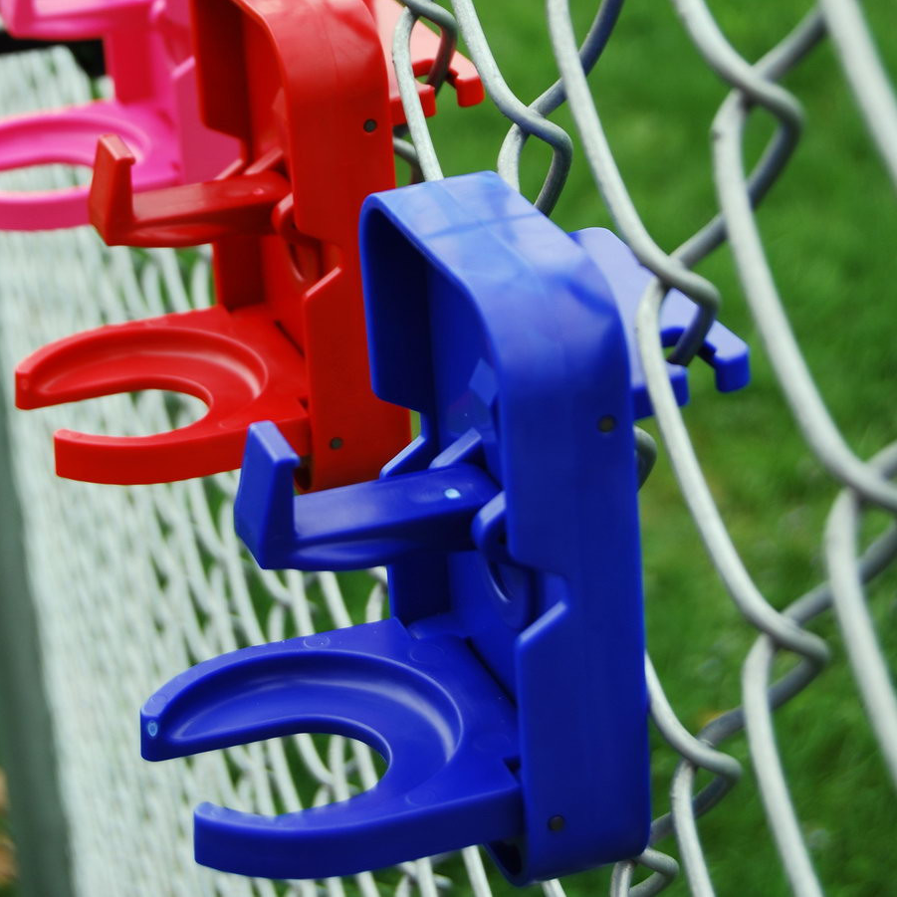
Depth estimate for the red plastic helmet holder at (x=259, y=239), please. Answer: It's 85.7cm away.
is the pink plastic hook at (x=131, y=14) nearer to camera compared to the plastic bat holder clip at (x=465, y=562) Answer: no
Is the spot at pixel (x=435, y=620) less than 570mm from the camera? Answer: no
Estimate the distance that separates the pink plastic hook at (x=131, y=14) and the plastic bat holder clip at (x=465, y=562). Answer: ~32.9cm
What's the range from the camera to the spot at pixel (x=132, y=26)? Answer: Estimated at 99.7cm.
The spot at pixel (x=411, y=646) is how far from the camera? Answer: I'd say 72.5cm.
